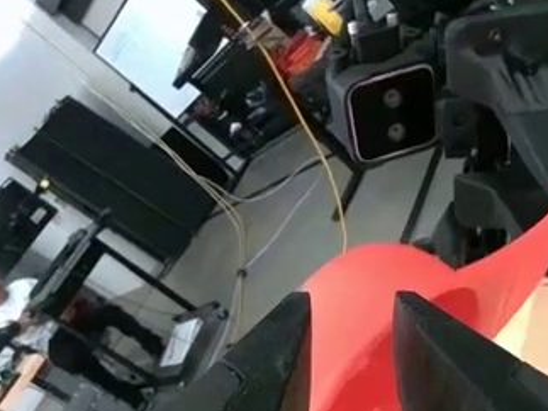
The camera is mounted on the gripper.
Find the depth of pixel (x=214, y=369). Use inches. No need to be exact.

~3 in.

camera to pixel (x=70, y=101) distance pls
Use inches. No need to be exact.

~152 in.

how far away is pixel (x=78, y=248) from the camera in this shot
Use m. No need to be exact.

~3.23 m.

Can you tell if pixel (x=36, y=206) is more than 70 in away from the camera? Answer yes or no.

Yes.

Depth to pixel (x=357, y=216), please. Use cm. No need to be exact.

~300 cm.

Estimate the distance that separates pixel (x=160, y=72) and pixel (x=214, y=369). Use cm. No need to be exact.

~366 cm.

